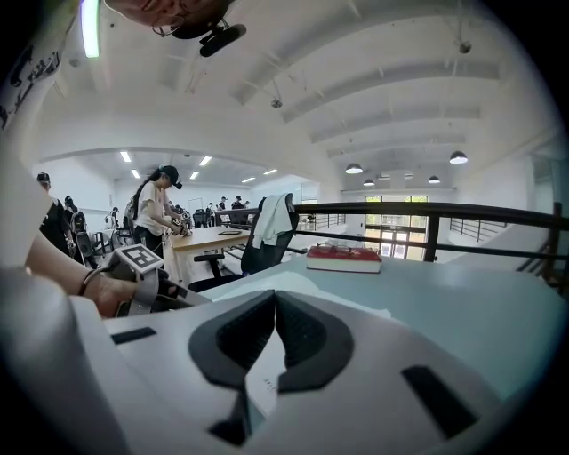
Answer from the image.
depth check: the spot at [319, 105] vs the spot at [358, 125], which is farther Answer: the spot at [358, 125]
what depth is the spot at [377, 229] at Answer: Approximately 576 cm.
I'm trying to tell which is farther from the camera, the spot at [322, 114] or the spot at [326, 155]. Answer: My answer is the spot at [326, 155].
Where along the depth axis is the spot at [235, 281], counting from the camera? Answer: Maybe 41 cm.
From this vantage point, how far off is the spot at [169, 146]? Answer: Somewhere near 178 cm.
